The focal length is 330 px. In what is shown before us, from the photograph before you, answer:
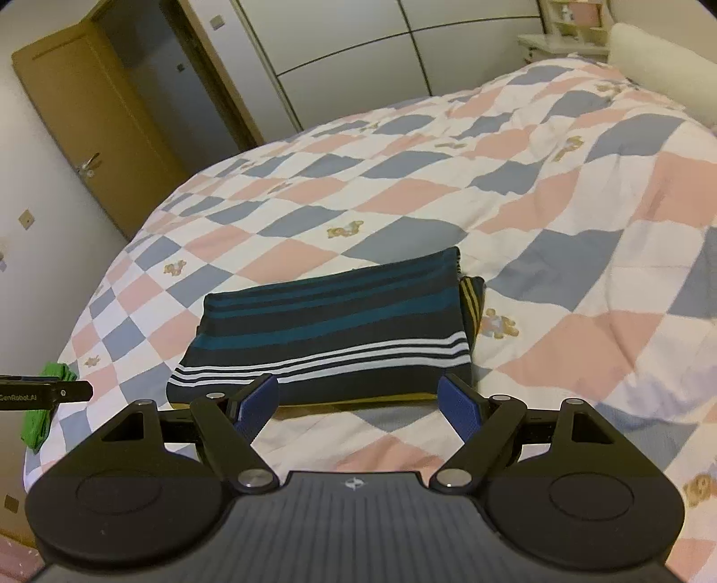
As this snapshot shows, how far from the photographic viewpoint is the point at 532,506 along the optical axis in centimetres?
4.6

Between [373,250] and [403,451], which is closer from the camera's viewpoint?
[403,451]

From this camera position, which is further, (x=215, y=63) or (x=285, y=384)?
(x=215, y=63)

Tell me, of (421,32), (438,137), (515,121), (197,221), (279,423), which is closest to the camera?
(279,423)

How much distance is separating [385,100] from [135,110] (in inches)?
72.84

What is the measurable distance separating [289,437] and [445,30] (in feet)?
6.94

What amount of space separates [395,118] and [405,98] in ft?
3.51

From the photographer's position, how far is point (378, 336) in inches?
16.42

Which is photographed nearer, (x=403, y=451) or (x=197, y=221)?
(x=403, y=451)

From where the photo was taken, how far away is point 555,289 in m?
0.39

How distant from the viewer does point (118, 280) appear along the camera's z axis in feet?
2.97

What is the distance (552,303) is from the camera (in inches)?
15.15

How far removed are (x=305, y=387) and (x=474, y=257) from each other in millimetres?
313

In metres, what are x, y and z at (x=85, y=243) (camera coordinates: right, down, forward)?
(-1.708, -0.393, 1.570)

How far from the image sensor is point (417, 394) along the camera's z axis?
350 mm

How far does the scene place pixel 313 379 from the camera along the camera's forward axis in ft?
1.31

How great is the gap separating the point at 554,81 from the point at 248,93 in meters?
1.91

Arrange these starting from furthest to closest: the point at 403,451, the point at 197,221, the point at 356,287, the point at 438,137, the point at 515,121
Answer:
the point at 197,221 → the point at 438,137 → the point at 515,121 → the point at 356,287 → the point at 403,451

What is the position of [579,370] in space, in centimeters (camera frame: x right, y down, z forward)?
(24.5, 7.1, 30.5)

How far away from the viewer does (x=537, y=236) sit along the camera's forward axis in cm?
44.0

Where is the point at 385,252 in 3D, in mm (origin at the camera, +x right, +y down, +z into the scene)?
(48, -92, 570)

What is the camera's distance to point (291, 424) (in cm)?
40.2

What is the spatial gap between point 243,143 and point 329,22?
2.07 metres
